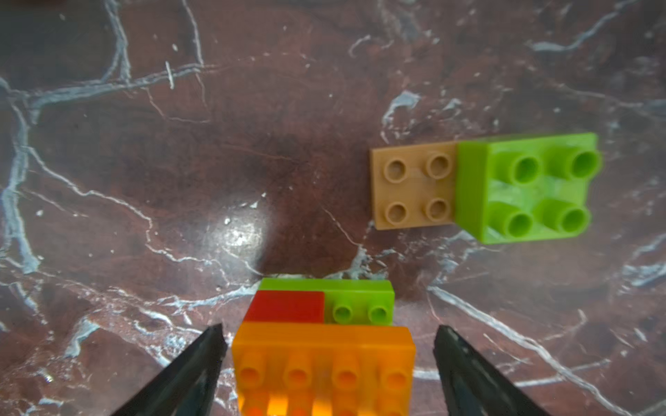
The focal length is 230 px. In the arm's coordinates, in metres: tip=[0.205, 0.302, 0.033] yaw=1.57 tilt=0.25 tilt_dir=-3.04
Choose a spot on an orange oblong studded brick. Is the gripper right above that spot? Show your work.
Orange oblong studded brick: at (327, 370)
Spot straight below the gripper: (328, 337)
Offset right in the picture ≈ 0.000 m
Offset up in the picture ≈ 0.000 m
Picture right, in the arm's axes = (cos(yaw), sin(yaw)) = (cos(1.57), sin(1.57)) = (0.001, 1.000)
Picture up, in the arm's axes = (-sin(yaw), cos(yaw)) = (-1.000, 0.001)
Move = offset right · picture right + offset up · picture up = 0.000 · (0.001, 1.000) + 0.000 · (-1.000, 0.001) = (0.000, 0.000) m
New position = tip + move = (0.205, 0.302) + (0.000, 0.000) = (0.205, 0.302) m
Length of the move = √(0.000² + 0.000²) = 0.000 m
Lined up (within 0.02 m)? 0.000 < 0.02, so yes
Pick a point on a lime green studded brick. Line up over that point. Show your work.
Lime green studded brick: at (521, 181)
Spot straight below the gripper: (328, 337)
Offset right in the picture ≈ 0.058 m
Offset up in the picture ≈ 0.061 m
Picture right, in the arm's axes = (cos(yaw), sin(yaw)) = (cos(1.57), sin(1.57)) = (0.001, 1.000)
Picture up, in the arm's axes = (-sin(yaw), cos(yaw)) = (-1.000, 0.001)
Move = offset right · picture right + offset up · picture up = 0.058 · (0.001, 1.000) + 0.061 · (-1.000, 0.001) = (-0.061, 0.058) m
New position = tip + move = (0.205, 0.302) + (-0.061, 0.058) = (0.144, 0.360) m
Length of the move = √((-0.061)² + 0.058²) = 0.084 m
Lined up already (within 0.02 m)? 0.084 ≥ 0.02, so no
